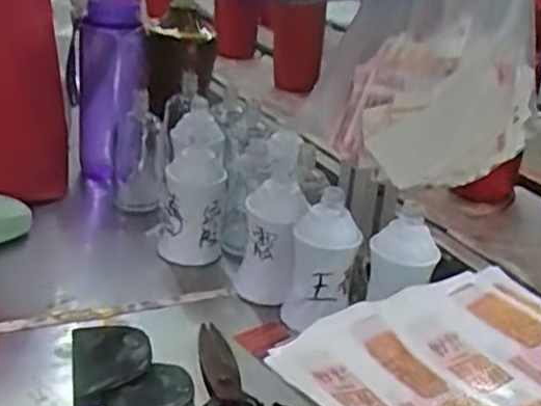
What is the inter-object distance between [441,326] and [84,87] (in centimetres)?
57.7

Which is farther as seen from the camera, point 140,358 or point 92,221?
point 92,221

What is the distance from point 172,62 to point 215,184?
297 mm

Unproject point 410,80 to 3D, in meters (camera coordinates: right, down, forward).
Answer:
(0.101, -0.088, 0.522)

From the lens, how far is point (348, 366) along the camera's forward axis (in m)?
0.461

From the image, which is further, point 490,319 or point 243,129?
point 243,129

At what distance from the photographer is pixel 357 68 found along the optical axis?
51.7 centimetres

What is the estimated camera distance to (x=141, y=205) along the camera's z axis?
77.9cm

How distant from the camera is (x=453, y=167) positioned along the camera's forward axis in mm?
563

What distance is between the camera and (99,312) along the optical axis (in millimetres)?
587

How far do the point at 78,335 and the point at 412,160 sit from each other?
0.928 ft

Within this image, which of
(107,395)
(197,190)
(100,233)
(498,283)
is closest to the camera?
(107,395)

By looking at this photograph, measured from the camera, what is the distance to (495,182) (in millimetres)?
808

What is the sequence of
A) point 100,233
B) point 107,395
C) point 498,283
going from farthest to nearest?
1. point 100,233
2. point 498,283
3. point 107,395

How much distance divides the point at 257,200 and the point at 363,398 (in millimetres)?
233

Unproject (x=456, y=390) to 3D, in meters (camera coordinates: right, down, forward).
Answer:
(0.119, 0.121, 0.457)

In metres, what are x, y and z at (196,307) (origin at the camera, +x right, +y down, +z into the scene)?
(-0.062, 0.089, 0.617)

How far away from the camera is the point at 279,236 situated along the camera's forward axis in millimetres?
602

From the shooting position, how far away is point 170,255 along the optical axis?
689mm

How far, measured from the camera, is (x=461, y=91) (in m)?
0.514

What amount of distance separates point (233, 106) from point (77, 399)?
0.431 m

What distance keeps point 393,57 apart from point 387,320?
190 mm
